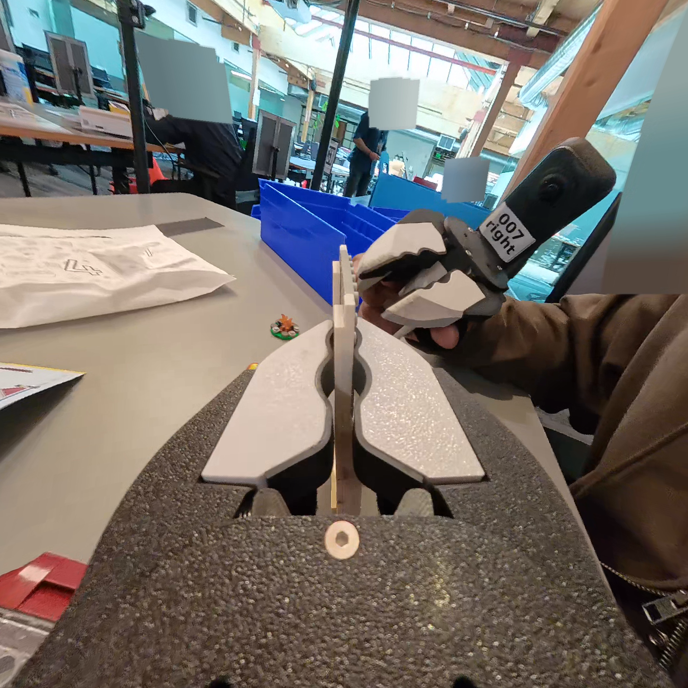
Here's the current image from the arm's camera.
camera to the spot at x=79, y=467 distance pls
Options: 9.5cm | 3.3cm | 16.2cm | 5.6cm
16.2cm

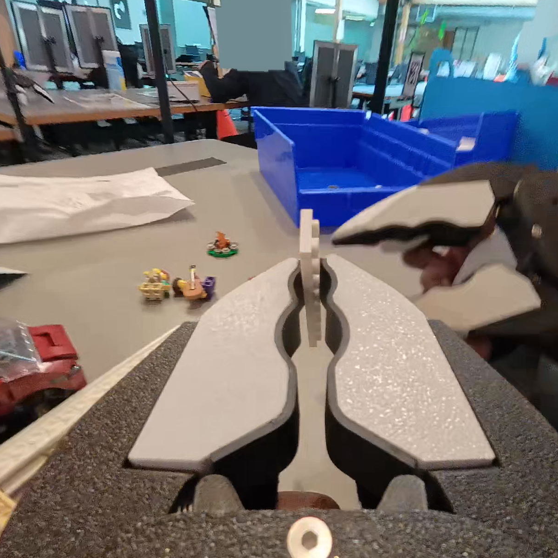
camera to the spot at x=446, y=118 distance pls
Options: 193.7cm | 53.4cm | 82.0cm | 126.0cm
82.0cm

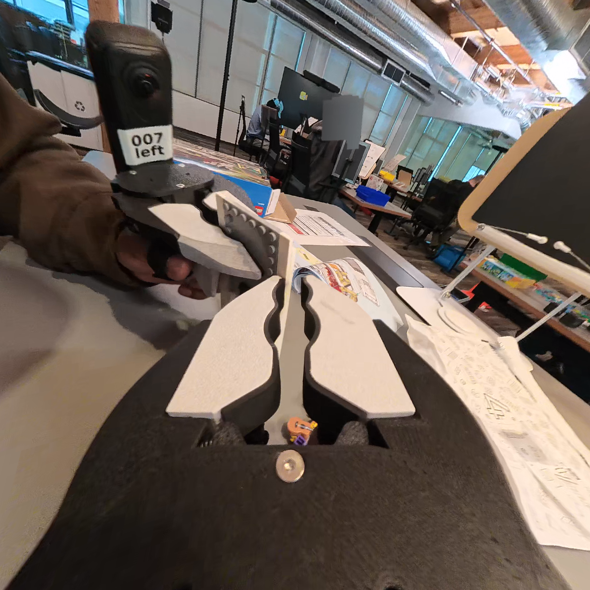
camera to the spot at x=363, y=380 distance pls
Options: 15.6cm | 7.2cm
7.2cm

